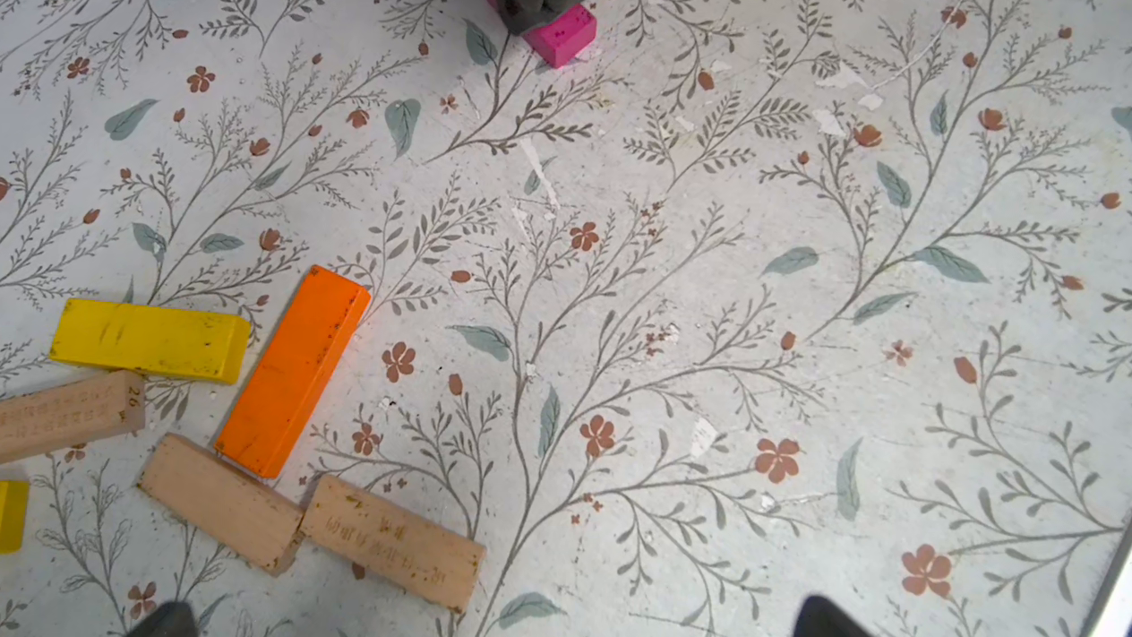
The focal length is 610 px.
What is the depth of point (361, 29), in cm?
34.2
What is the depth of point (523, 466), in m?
0.259
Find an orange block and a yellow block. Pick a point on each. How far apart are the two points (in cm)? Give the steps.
Orange block: at (306, 347), depth ≈ 27.3 cm
Yellow block: at (181, 343), depth ≈ 28.0 cm
Gap in the image plane ≈ 6.0 cm
Depth gap = 28.0 - 27.3 = 0.7 cm
Straight-line distance = √(gap in the image plane² + depth gap²) = √(6.0² + 0.7²) = 6.0 cm
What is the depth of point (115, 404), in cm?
27.5
